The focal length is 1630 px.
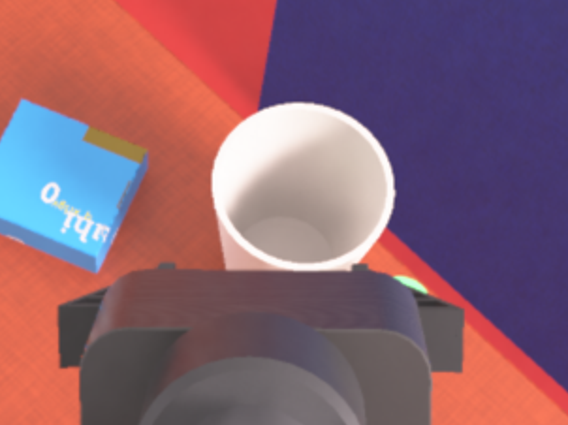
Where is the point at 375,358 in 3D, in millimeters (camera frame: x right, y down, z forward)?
(28, 45, 505)

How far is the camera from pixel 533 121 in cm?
144.1

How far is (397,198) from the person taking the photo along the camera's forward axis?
5.779ft

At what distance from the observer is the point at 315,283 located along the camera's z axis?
1.794 ft

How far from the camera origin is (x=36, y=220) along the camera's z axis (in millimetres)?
848

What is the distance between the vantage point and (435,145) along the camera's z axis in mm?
1611

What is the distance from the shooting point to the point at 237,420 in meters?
0.45

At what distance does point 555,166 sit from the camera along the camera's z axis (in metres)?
1.47

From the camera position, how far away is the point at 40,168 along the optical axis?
2.820 feet

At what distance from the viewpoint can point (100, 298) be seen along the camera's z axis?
0.59m
